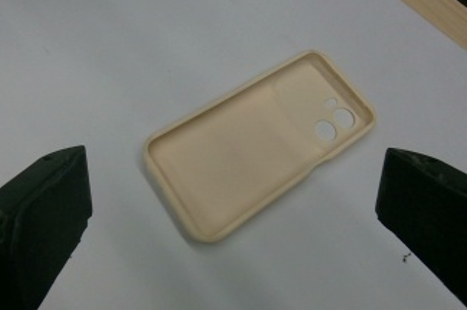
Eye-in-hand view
open gripper how much for the beige phone case? Use inches. Digits only. Answer: 3.2
depth from camera for the beige phone case
Use inches. Digits only. Answer: 8.7
